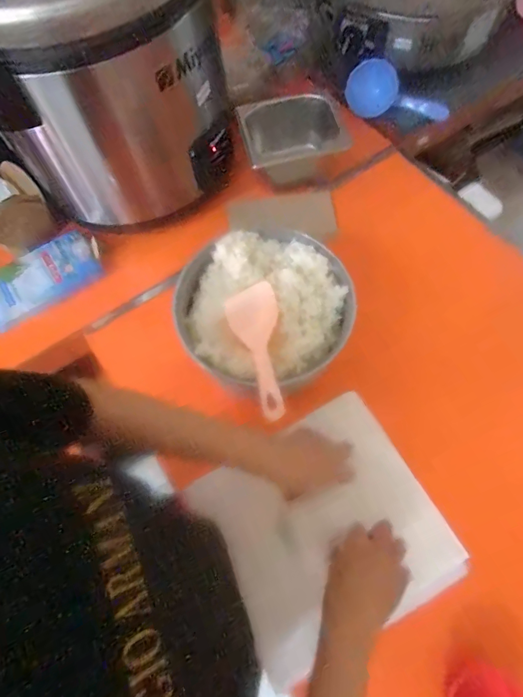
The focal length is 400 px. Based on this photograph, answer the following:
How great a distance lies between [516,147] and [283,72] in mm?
1372

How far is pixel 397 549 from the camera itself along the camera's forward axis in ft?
1.42

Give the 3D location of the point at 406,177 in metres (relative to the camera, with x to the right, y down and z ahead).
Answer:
(0.256, -0.303, 0.704)

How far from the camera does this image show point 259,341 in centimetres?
50.6

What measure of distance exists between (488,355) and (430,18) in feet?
2.03

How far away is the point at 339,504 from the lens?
1.816 ft

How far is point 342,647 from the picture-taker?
37.1 cm

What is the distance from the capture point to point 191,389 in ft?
2.39

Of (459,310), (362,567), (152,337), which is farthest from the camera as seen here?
(459,310)

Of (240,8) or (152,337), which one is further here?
(240,8)

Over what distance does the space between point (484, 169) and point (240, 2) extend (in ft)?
4.64

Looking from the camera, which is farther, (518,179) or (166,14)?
(518,179)

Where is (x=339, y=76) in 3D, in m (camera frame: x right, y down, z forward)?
(0.162, -0.566, 0.828)

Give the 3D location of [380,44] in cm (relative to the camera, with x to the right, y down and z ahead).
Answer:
(23.1, -59.2, 77.3)

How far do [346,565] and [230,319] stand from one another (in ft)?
1.04

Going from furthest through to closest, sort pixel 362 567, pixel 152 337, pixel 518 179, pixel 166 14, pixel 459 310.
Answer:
pixel 518 179
pixel 459 310
pixel 152 337
pixel 166 14
pixel 362 567

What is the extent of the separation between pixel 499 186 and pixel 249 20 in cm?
147.0

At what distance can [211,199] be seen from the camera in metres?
0.73

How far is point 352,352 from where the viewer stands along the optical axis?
0.82 meters

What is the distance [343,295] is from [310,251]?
76 mm

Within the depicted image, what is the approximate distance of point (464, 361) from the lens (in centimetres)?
77.2

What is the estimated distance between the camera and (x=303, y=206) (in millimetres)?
720

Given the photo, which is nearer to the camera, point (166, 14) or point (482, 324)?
point (166, 14)
